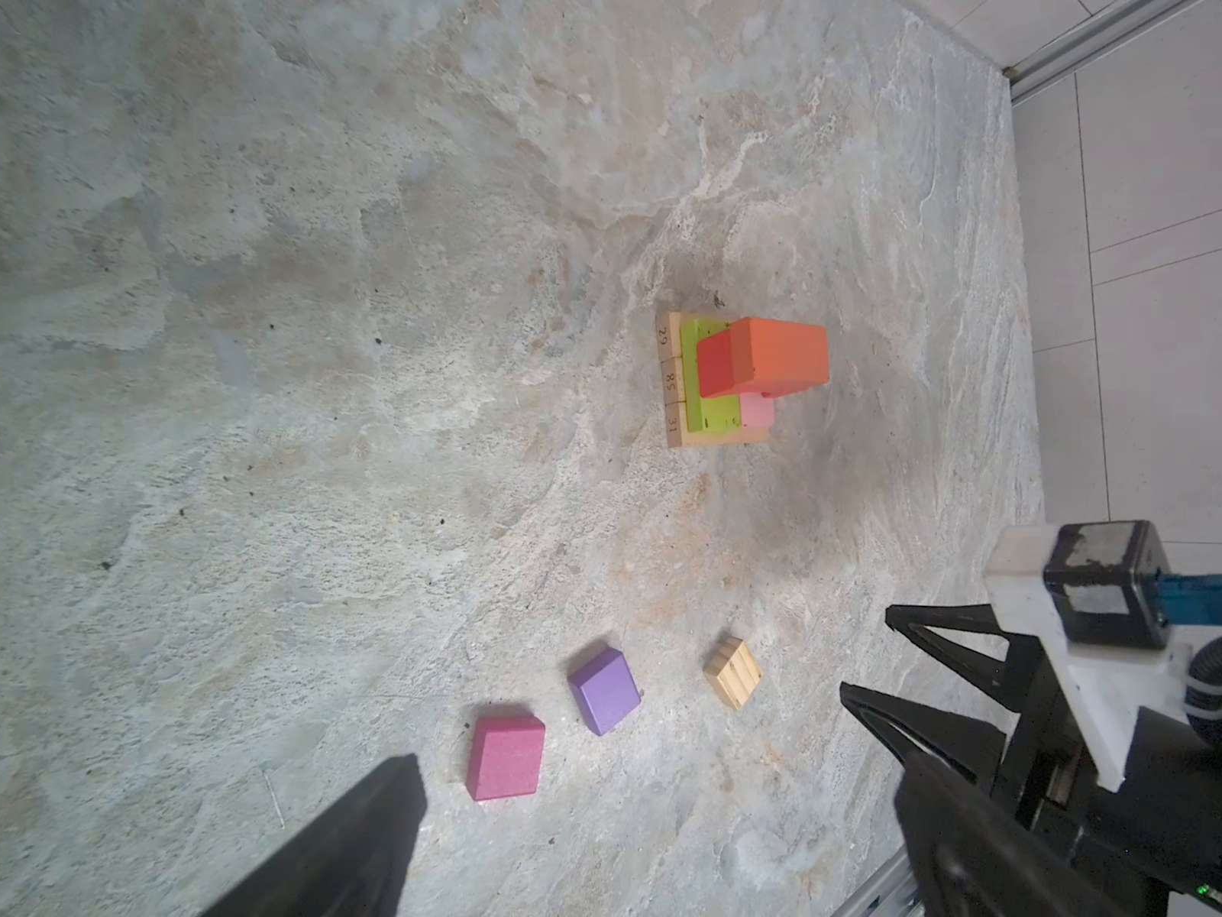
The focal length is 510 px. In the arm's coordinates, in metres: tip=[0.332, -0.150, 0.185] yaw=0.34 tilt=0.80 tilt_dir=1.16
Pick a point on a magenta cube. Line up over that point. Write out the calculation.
Magenta cube: at (505, 762)
Spot straight below the gripper: (437, 636)
Error right in the picture ≈ 0.029 m
Error up in the picture ≈ -0.055 m
Picture right, in the arm's axes = (cos(yaw), sin(yaw)) = (cos(0.34), sin(0.34)) = (0.943, 0.333)
Picture up, in the arm's axes = (-sin(yaw), cos(yaw)) = (-0.333, 0.943)
Move = error right × picture right + error up × picture up = 0.029 × (0.943, 0.333) + (-0.055) × (-0.333, 0.943) = (0.046, -0.042) m
Goal = tip + move = (0.332, -0.150) + (0.046, -0.042) = (0.378, -0.192) m
Distance to move = √(0.046² + (-0.042)²) = 0.062 m
Already lined up (within 0.02 m)? 0.062 ≥ 0.02, so no
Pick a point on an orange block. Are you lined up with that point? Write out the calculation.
Orange block: at (771, 358)
Spot straight below the gripper: (437, 636)
Error right in the picture ≈ 0.143 m
Error up in the picture ≈ 0.129 m
Picture right, in the arm's axes = (cos(yaw), sin(yaw)) = (cos(0.34), sin(0.34)) = (0.943, 0.333)
Picture up, in the arm's axes = (-sin(yaw), cos(yaw)) = (-0.333, 0.943)
Move = error right × picture right + error up × picture up = 0.143 × (0.943, 0.333) + 0.129 × (-0.333, 0.943) = (0.092, 0.169) m
Goal = tip + move = (0.332, -0.150) + (0.092, 0.169) = (0.424, 0.019) m
Distance to move = √(0.092² + 0.169²) = 0.192 m
Lined up (within 0.02 m)? 0.192 ≥ 0.02, so no
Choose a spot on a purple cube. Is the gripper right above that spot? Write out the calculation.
Purple cube: at (602, 682)
Spot straight below the gripper: (437, 636)
Error right in the picture ≈ 0.081 m
Error up in the picture ≈ -0.030 m
Picture right, in the arm's axes = (cos(yaw), sin(yaw)) = (cos(0.34), sin(0.34)) = (0.943, 0.333)
Picture up, in the arm's axes = (-sin(yaw), cos(yaw)) = (-0.333, 0.943)
Move = error right × picture right + error up × picture up = 0.081 × (0.943, 0.333) + (-0.030) × (-0.333, 0.943) = (0.086, -0.001) m
Goal = tip + move = (0.332, -0.150) + (0.086, -0.001) = (0.418, -0.151) m
Distance to move = √(0.086² + (-0.001)²) = 0.086 m
Lined up (within 0.02 m)? 0.086 ≥ 0.02, so no
